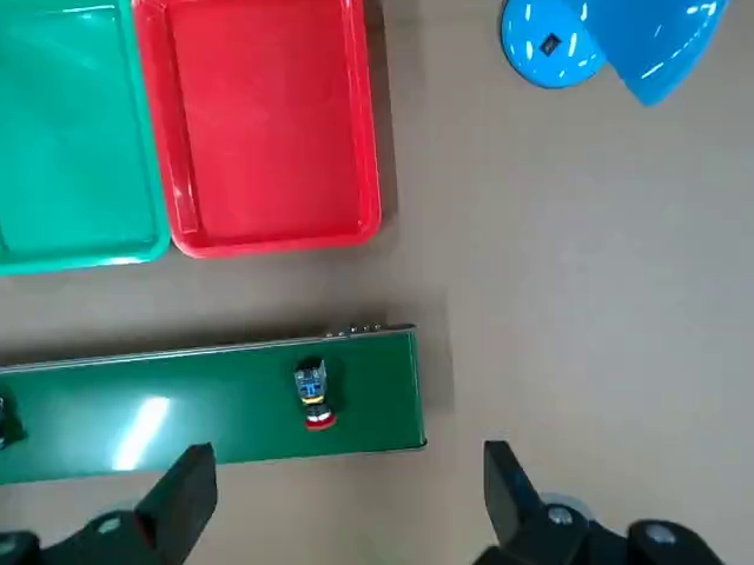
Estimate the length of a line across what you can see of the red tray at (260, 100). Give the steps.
Physical span ≈ 26.2 cm
Edges: (154, 131), (371, 110)
Apparent span = √((371 − 154)² + (131 − 110)²) = 218 px
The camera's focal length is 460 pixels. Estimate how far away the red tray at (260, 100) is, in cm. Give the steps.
Distance from the camera = focal length × physical span ÷ apparent span = 460 × 26.2 ÷ 218 = 55.3 cm
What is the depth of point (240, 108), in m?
0.563
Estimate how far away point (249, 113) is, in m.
0.564
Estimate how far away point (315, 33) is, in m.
0.546
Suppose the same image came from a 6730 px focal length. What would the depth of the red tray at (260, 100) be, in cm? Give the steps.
Distance from the camera = focal length × physical span ÷ apparent span = 6730 × 26.2 ÷ 218 = 808.8 cm
